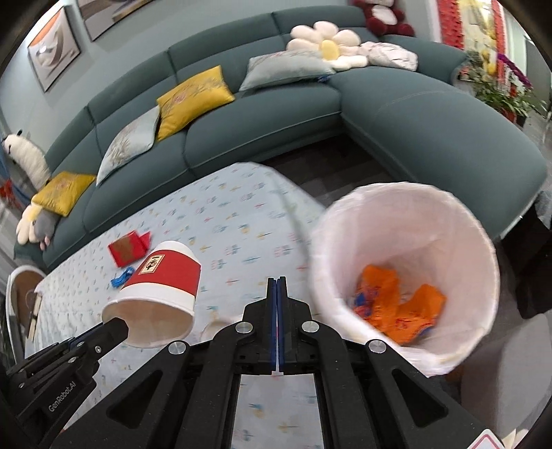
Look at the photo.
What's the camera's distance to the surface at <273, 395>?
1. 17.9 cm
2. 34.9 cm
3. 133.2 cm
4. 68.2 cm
1. 17.9 cm
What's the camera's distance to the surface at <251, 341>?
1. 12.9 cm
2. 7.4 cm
2. 7.4 cm
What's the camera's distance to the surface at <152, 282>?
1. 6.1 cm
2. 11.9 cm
2. 11.9 cm
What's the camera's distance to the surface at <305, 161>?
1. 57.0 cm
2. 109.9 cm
2. 109.9 cm
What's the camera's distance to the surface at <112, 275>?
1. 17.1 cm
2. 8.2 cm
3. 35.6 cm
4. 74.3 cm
3. 35.6 cm
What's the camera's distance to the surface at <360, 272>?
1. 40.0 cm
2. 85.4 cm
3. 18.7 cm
1. 40.0 cm
